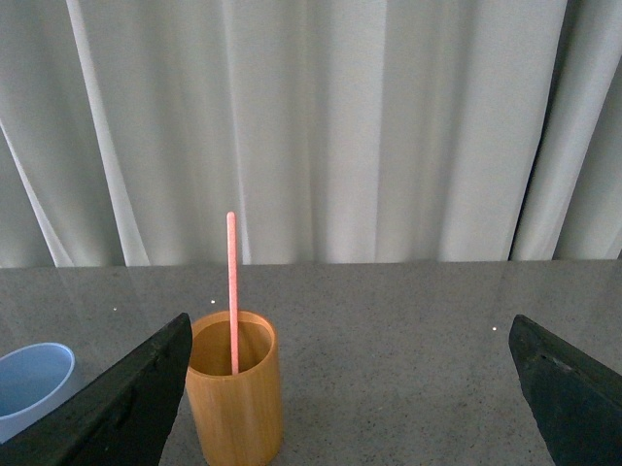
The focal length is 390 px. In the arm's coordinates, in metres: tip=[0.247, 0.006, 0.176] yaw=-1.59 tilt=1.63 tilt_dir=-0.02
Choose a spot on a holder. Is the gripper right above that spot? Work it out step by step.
Holder: at (235, 403)
Spot straight below the gripper: below the image
Error right in the image: about -0.071 m
Error up in the image: about 0.129 m
Image right, in the arm's axes = (cos(yaw), sin(yaw)) = (cos(-1.59), sin(-1.59)) = (-0.019, -1.000)
Image up, in the arm's axes = (-sin(yaw), cos(yaw)) = (1.000, -0.019)
Move = error right * image right + error up * image up = -0.071 * (-0.019, -1.000) + 0.129 * (1.000, -0.019) = (0.130, 0.069) m
New position = tip + move = (0.247, 0.006) + (0.130, 0.069) = (0.377, 0.075) m
Length of the move = sqrt(0.130^2 + 0.069^2) = 0.147 m
Lined up (within 0.02 m)? 0.147 >= 0.02, so no
